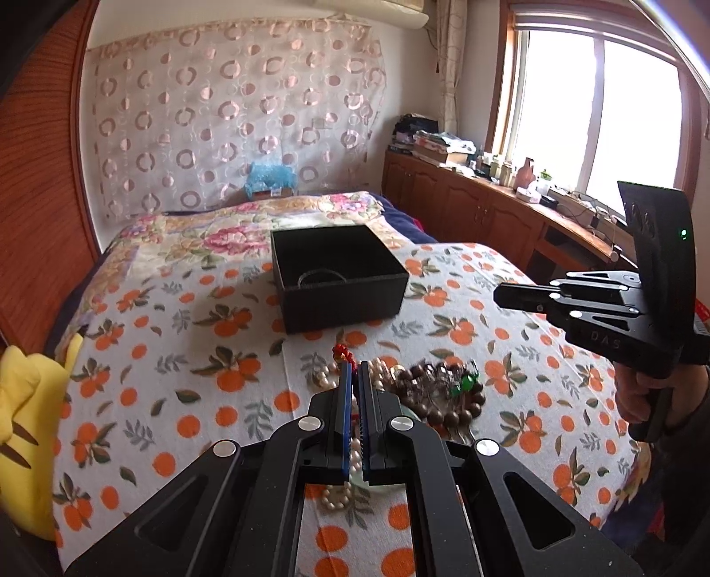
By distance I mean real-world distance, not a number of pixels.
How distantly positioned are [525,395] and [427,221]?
1.823 m

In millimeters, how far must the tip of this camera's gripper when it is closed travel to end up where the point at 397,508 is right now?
114

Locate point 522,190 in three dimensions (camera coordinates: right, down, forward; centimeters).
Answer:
(90.8, -60.4, 118.3)

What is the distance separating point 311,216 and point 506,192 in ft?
3.525

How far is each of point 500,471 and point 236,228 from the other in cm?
126.1

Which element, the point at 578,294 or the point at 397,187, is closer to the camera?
the point at 578,294

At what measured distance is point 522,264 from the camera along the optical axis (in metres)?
1.248

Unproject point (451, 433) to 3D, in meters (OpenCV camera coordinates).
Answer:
(0.080, 0.110, 0.198)

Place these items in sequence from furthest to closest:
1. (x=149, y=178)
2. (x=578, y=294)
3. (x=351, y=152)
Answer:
(x=351, y=152), (x=149, y=178), (x=578, y=294)

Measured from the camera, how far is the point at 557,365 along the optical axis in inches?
10.45

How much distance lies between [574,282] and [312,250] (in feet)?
0.976

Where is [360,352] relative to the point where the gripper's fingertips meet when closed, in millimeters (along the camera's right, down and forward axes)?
(5, 14, 131)

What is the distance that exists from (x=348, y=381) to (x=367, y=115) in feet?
7.552

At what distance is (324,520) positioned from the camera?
138mm

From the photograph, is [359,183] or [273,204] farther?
[359,183]

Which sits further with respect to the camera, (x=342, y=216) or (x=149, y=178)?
(x=149, y=178)

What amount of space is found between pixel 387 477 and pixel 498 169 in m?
1.973

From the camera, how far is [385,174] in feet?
7.266

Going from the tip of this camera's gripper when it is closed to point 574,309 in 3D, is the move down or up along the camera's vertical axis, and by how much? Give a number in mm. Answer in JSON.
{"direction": "up", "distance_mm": 30}

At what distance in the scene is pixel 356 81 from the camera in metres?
1.611

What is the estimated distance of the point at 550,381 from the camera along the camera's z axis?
0.807 feet

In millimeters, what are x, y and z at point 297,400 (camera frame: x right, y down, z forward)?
(-47, 81, 212)

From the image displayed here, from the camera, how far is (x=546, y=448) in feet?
0.593

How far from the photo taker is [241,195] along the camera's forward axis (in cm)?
185.1

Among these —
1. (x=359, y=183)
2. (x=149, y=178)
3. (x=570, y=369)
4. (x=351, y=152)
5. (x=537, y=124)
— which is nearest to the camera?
(x=570, y=369)

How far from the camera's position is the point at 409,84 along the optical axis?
1.761 meters

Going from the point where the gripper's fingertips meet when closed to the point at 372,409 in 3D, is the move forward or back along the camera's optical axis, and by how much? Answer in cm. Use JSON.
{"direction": "back", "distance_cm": 4.5}
